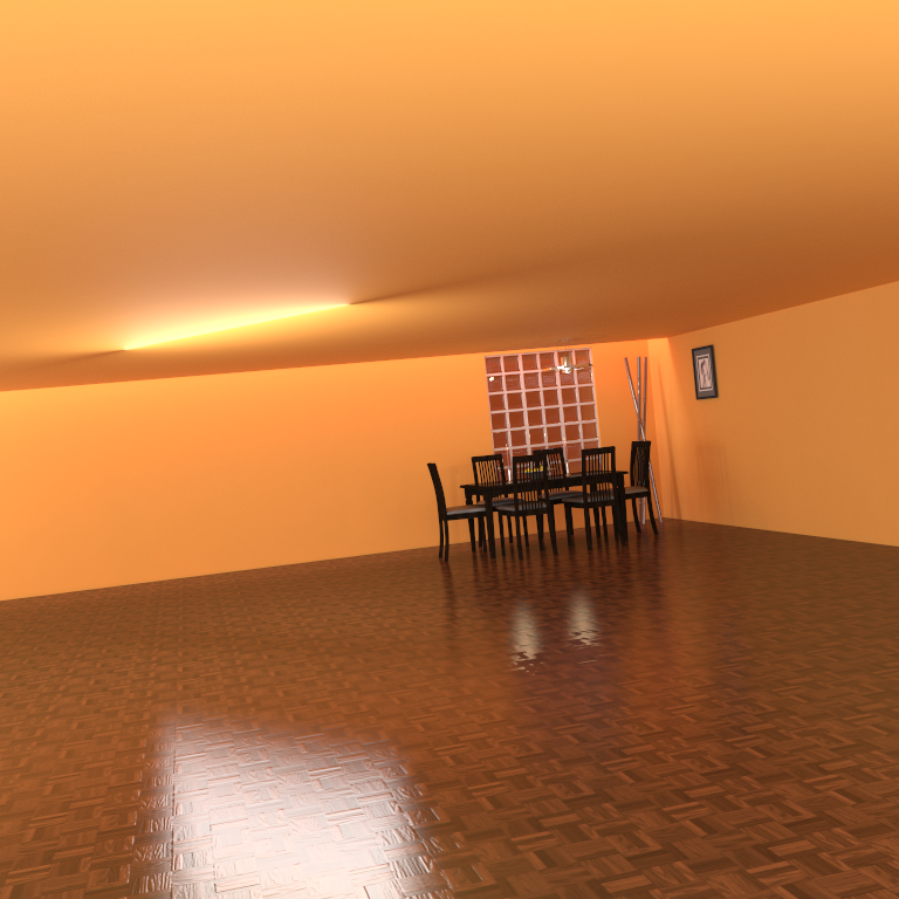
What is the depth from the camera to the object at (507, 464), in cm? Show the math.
Edge pixels: (508, 449), (508, 481)
Physical size parallel to the image plane ~ 26.3 cm
Size in pixels = 481 - 449 = 32 px
Focal length ~ 1040 px
Depth = focal length * physical size / size in pixels = 1040 * 26.3 / 32 = 854.8 cm
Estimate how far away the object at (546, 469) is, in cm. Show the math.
Edge pixels: (518, 471), (560, 471)
Physical size parallel to the image plane ~ 35.4 cm
Size in pixels = 560 - 518 = 42 px
Depth = focal length * physical size / size in pixels = 1040 * 35.4 / 42 = 876.6 cm
